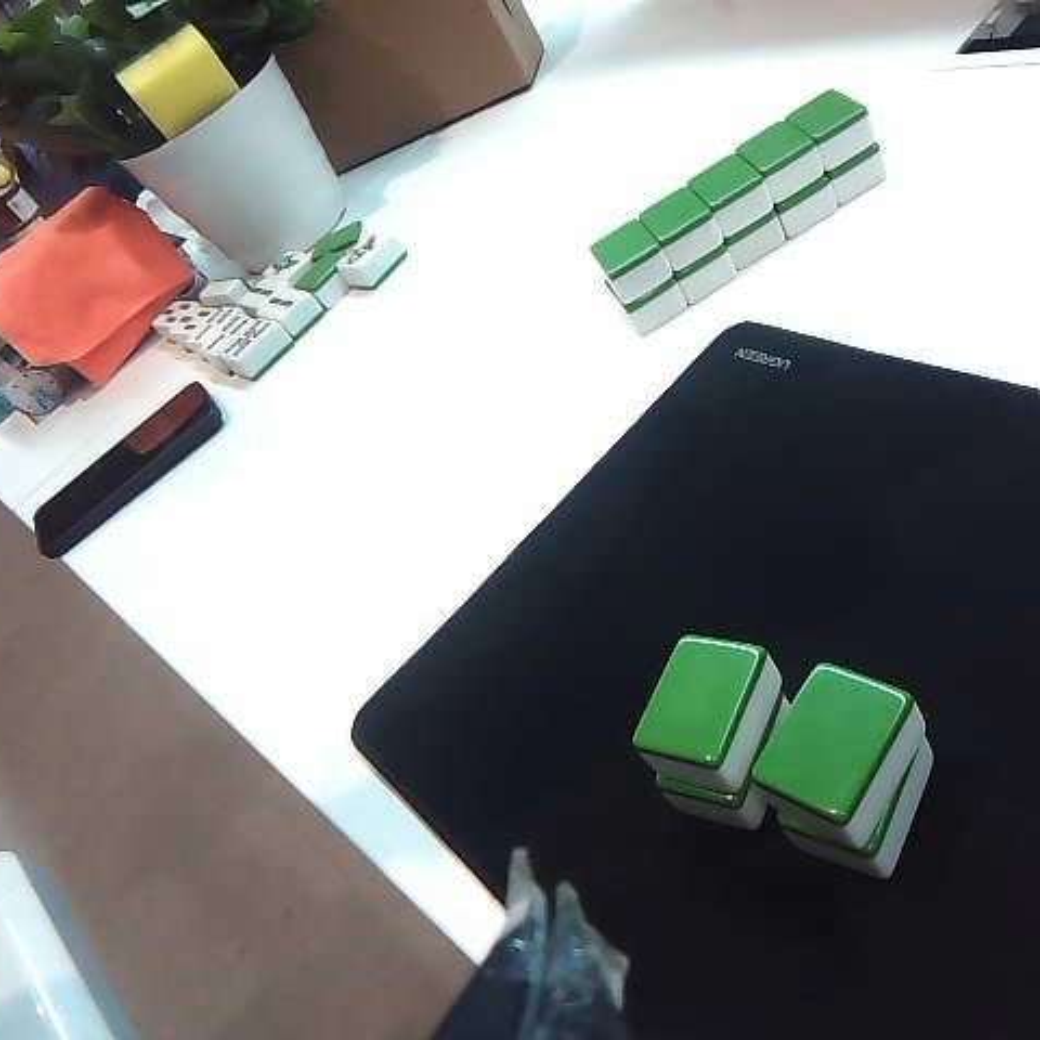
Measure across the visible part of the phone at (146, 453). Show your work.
Actual size ≈ 15.5 cm
Edge pixels: (36, 543), (211, 401)
Size in the image = √((211 − 36)² + (543 − 401)²) = 225 px
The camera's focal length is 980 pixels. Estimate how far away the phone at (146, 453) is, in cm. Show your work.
Depth = focal length × actual size ÷ size in the image = 980 × 15.5 ÷ 225 = 67.5 cm
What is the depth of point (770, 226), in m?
0.549
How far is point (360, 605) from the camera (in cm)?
50.7
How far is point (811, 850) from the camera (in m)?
0.308
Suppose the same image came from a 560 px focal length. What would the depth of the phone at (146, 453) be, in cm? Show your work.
Depth = focal length × actual size ÷ size in the image = 560 × 15.5 ÷ 225 = 38.6 cm
